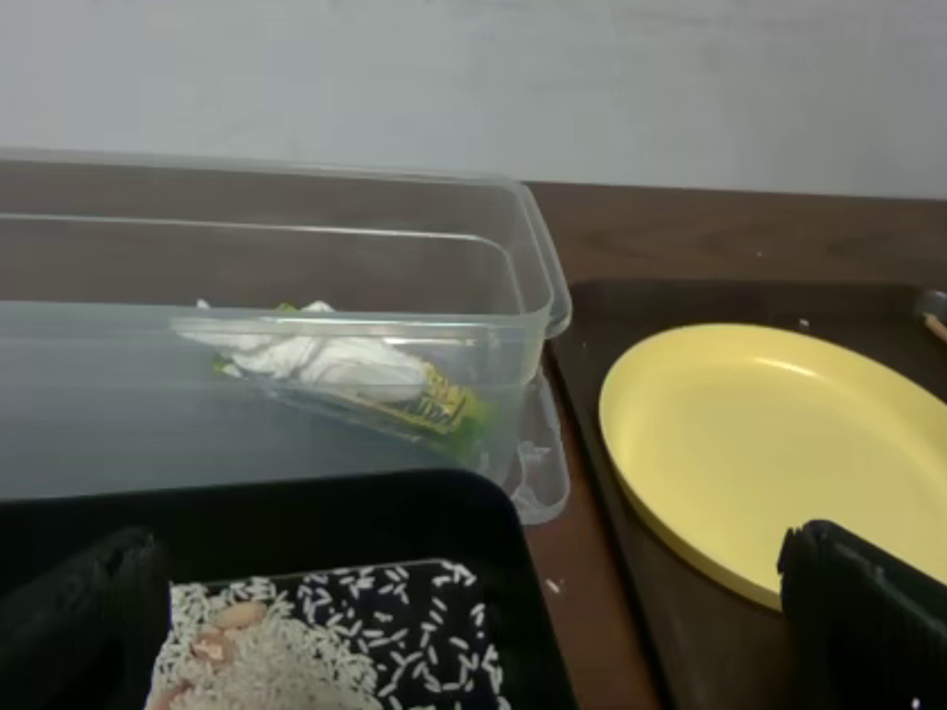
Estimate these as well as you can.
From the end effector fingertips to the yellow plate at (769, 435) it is 0.304 m.
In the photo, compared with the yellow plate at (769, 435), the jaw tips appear lower.
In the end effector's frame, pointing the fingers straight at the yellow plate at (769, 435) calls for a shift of 0.146 m right and 0.144 m down.
